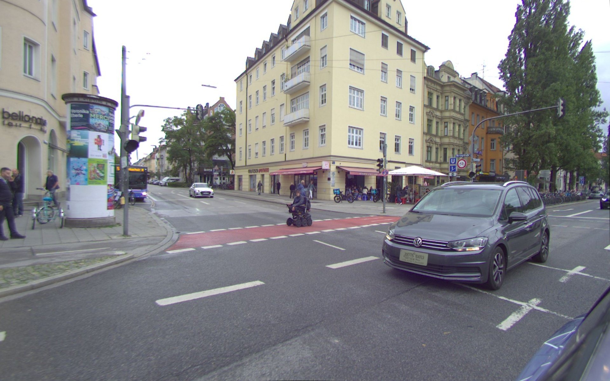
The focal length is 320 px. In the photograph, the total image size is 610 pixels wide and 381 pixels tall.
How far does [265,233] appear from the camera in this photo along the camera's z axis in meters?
9.64

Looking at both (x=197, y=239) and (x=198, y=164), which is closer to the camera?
(x=197, y=239)

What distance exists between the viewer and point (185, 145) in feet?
218

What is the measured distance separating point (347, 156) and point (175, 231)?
2113 cm

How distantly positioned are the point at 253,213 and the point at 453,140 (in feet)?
111

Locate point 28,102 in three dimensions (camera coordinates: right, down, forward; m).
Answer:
(-12.89, -3.87, 14.93)

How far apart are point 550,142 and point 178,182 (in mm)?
66477

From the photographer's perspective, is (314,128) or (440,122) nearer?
(314,128)

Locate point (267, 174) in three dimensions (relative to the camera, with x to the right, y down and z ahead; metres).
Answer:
(-4.23, -1.48, 40.37)

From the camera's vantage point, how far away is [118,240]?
321 inches

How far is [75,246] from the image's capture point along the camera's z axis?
7246 mm

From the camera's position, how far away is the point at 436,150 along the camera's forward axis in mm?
40554

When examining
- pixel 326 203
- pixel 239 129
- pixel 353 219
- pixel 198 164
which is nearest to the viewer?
pixel 353 219

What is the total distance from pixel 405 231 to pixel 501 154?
56.3 m

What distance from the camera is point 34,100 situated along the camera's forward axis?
599 inches

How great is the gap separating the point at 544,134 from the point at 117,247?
47119mm

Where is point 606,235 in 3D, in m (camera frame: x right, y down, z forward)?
(10.04, 1.52, 10.37)

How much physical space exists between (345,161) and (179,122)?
5151cm

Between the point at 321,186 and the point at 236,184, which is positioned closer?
the point at 321,186

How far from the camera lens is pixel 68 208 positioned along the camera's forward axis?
10150 mm

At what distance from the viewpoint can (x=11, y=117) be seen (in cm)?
1425

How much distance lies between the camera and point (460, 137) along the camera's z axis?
4230 cm

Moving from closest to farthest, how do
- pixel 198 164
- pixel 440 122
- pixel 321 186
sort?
pixel 321 186
pixel 440 122
pixel 198 164
